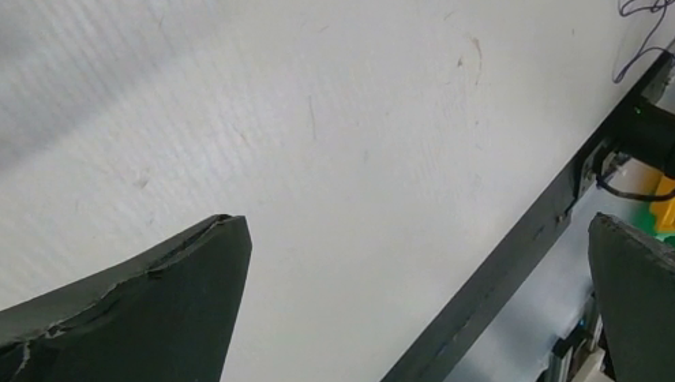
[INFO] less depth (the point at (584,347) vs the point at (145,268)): The point at (145,268).
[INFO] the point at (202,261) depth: 0.12 m.
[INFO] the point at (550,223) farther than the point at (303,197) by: 0.31 m.
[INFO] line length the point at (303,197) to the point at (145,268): 0.18 m.
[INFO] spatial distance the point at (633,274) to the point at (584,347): 1.11 m.
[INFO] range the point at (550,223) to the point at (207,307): 0.54 m.
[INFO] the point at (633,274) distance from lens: 0.11 m.
